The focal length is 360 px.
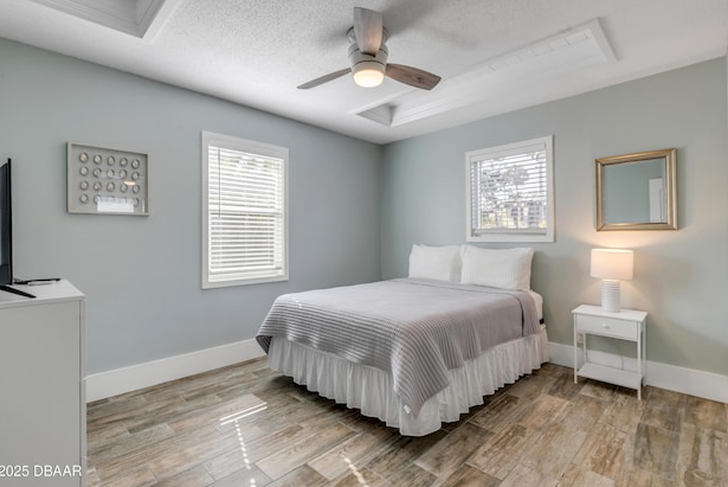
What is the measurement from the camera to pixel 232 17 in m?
2.20

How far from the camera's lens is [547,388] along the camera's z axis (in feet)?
9.69

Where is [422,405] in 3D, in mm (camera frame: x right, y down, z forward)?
(339, 948, 2100)

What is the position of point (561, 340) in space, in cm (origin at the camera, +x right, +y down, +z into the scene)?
(193, 95, 349)

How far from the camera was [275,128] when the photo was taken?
3919mm

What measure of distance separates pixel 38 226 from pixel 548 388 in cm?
407

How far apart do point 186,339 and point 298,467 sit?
6.09 feet

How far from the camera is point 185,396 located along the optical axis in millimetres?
2844

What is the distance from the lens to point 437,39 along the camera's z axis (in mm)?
2486

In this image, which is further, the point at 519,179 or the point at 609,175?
the point at 519,179

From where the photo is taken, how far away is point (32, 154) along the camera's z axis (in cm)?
252

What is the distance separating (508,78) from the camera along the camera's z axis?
324cm

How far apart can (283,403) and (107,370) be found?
55.9 inches

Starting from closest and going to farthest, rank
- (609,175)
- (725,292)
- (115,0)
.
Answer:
(115,0)
(725,292)
(609,175)

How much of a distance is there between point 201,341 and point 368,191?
9.22 ft

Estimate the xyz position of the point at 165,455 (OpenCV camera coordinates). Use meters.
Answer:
(-1.14, 1.22, 2.07)

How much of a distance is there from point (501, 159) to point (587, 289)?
1.58 m

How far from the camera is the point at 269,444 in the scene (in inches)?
85.4

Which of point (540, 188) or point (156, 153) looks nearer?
point (156, 153)

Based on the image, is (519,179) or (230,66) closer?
(230,66)

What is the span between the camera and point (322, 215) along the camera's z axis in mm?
4413

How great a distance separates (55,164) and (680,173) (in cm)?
479

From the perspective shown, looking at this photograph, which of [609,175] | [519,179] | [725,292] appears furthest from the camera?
[519,179]
